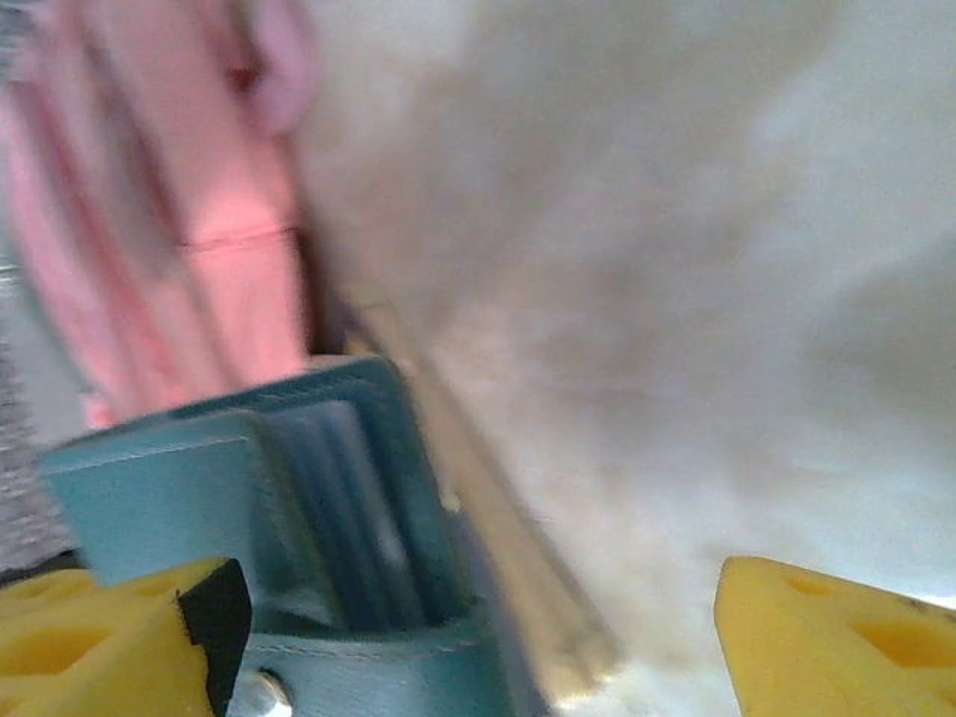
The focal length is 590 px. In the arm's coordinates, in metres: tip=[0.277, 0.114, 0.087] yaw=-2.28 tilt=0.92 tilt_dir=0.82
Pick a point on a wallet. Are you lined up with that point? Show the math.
Wallet: pixel (298, 523)
Spot straight below the gripper: (744, 434)
Error right in the picture ≈ -0.020 m
Error up in the picture ≈ 0.011 m, ignoring height (the point only appears below the landing spot because of the viewpoint)
Picture right, in the arm's axes = (cos(yaw), sin(yaw)) = (cos(-2.28), sin(-2.28)) = (-0.651, -0.759)
Picture up, in the arm's axes = (-sin(yaw), cos(yaw)) = (0.759, -0.651)
Move = error right · picture right + error up · picture up = -0.020 · (-0.651, -0.759) + 0.011 · (0.759, -0.651) = (0.021, 0.008) m
New position = tip + move = (0.277, 0.114) + (0.021, 0.008) = (0.298, 0.122) m
Distance to move = √(0.021² + 0.008²) = 0.022 m
Lined up (within 0.02 m)? 0.022 ≥ 0.02, so no
